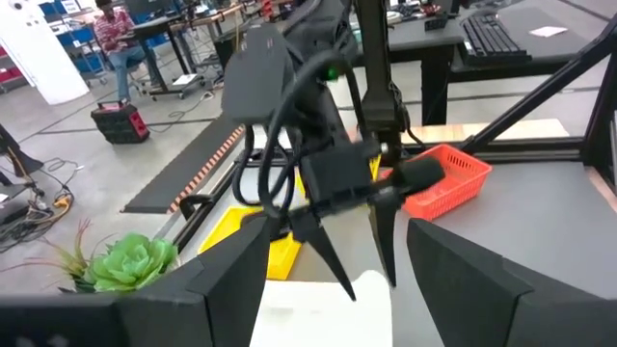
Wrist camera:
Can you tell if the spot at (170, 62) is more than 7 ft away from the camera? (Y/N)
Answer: Y.
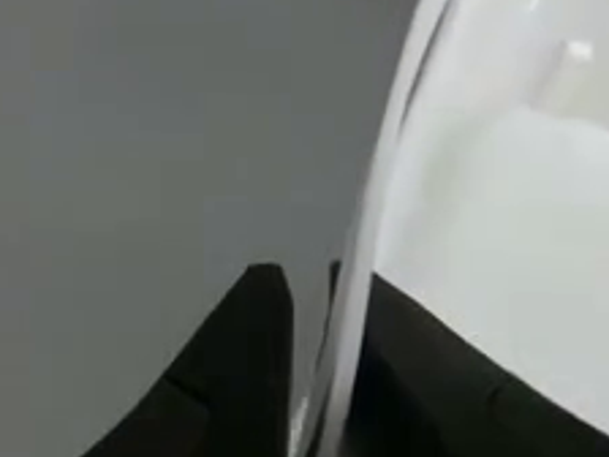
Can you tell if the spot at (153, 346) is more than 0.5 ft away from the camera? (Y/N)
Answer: Y.
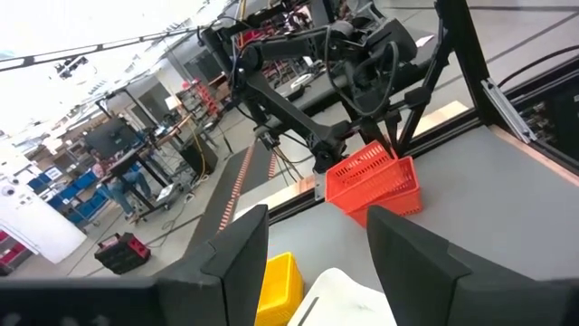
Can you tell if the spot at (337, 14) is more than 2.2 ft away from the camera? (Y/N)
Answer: Y.
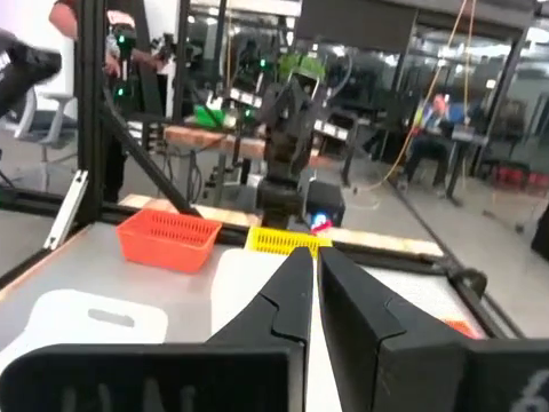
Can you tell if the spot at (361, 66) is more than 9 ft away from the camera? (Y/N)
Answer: Y.
